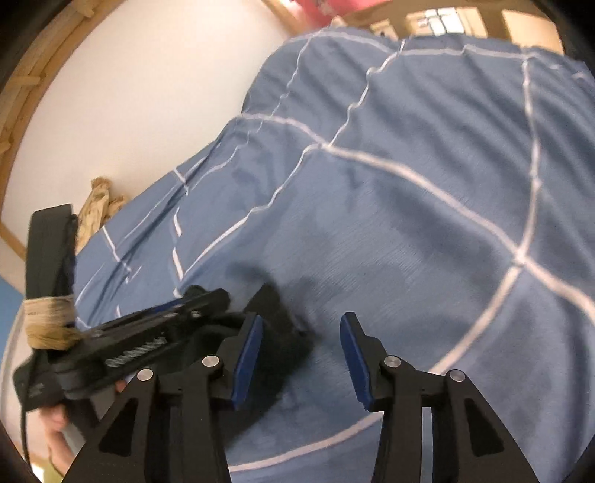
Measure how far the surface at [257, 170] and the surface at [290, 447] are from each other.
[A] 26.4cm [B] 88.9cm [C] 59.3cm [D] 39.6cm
D
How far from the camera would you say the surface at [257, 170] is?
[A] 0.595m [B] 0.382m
B
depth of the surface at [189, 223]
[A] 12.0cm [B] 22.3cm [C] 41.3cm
C
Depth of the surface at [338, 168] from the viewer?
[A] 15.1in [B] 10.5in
B
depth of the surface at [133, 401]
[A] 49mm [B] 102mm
A
